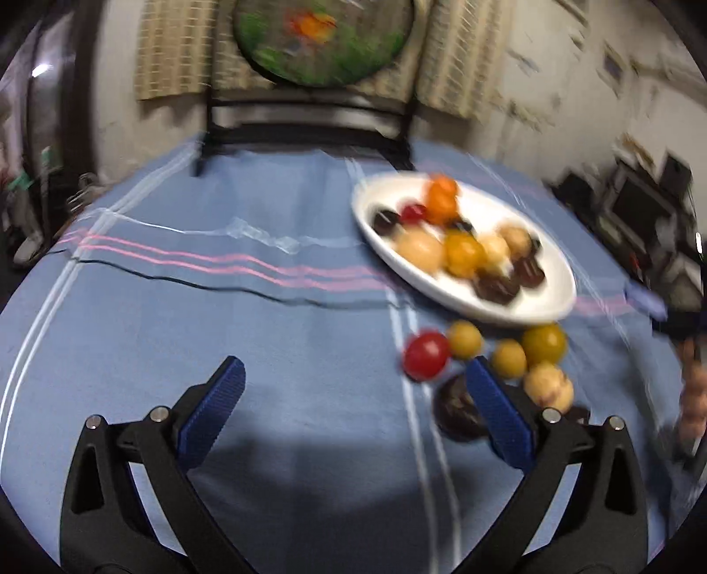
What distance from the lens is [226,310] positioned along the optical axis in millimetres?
174

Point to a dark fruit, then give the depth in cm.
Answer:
(458,411), 13.1 cm

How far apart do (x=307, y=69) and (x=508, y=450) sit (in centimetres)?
49.0

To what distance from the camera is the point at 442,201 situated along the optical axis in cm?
28.6

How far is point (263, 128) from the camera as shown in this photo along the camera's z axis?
1.282 feet

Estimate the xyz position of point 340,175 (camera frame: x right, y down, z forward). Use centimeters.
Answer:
(-1.9, -15.2, 37.7)

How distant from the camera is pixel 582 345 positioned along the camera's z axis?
0.201 metres

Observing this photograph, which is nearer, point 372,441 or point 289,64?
point 372,441

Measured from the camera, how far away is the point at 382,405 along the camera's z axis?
0.485ft

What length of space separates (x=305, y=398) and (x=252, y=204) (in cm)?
22.5

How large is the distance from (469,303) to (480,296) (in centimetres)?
6.1

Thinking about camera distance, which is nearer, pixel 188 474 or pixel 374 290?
pixel 188 474

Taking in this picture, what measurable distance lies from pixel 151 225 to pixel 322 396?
242 millimetres

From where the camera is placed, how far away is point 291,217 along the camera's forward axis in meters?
0.273

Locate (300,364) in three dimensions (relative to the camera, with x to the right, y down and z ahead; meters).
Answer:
(-0.032, 0.051, 0.157)

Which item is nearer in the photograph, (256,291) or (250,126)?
(256,291)

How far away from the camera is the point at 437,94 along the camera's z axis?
2.561 feet

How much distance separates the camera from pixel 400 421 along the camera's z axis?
141mm
